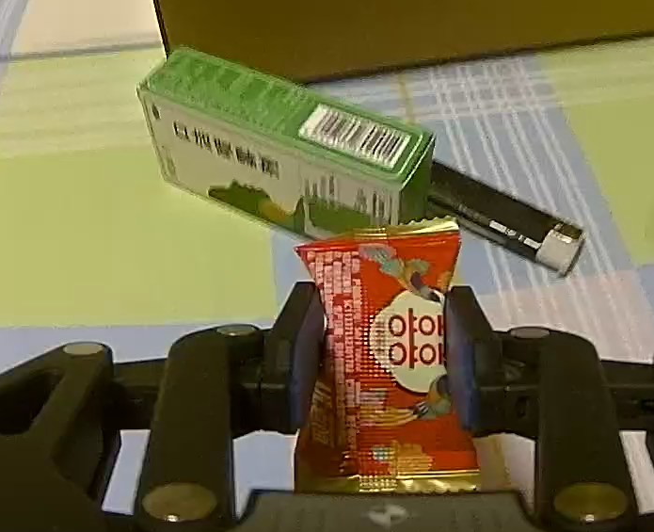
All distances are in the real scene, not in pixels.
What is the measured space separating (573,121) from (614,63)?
0.06 metres

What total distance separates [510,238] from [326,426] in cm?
15.4

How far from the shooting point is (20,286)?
11.02 inches

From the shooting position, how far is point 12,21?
376mm

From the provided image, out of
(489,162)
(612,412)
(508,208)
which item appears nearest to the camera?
(612,412)

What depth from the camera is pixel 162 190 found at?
1.008ft

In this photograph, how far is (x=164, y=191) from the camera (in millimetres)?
306

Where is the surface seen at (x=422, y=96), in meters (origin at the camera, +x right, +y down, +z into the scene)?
(0.047, -0.082, 0.335)

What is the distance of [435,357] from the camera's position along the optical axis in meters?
0.15

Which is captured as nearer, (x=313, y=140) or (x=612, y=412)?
(x=612, y=412)

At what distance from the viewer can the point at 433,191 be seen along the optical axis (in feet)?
0.95

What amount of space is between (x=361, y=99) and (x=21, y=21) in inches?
8.48

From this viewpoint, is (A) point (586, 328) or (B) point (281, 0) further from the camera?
(B) point (281, 0)

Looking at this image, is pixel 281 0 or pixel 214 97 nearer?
pixel 214 97

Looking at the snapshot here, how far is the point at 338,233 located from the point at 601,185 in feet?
0.41

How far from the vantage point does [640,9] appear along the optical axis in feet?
1.09

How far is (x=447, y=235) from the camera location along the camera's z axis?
15.8 centimetres

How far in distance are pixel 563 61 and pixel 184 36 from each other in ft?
0.64

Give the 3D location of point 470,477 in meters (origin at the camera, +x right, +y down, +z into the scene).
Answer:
(0.030, 0.046, 0.145)

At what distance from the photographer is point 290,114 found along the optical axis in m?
0.25

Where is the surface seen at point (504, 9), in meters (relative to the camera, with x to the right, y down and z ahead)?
(0.086, -0.123, 0.319)

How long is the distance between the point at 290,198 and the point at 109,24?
7.35 inches

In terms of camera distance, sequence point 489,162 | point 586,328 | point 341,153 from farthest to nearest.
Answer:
point 489,162 → point 586,328 → point 341,153
